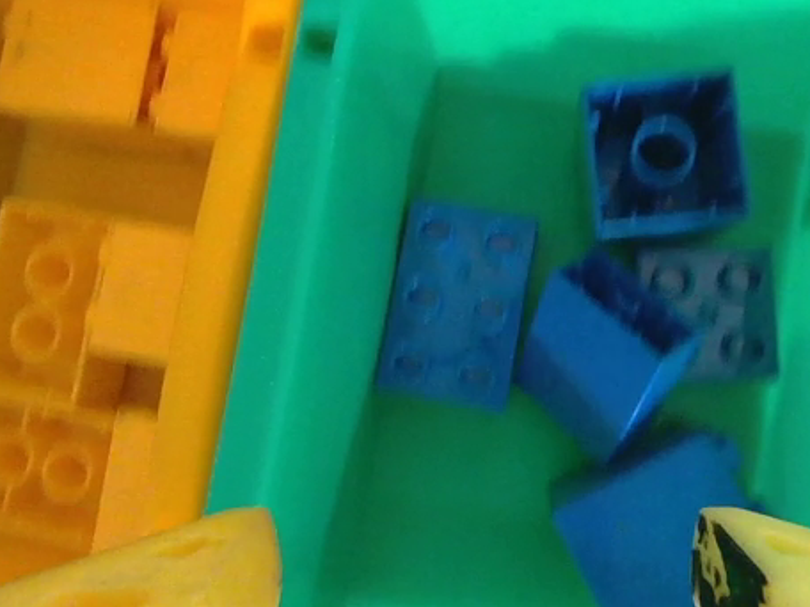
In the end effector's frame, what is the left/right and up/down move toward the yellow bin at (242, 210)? left: 4.1 centimetres and up: 3.2 centimetres
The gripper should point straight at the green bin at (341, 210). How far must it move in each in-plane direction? left: 2.5 centimetres and up: 2.9 centimetres
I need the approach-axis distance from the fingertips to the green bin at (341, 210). 4.9 centimetres
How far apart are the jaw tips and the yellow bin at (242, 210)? 6.7 centimetres
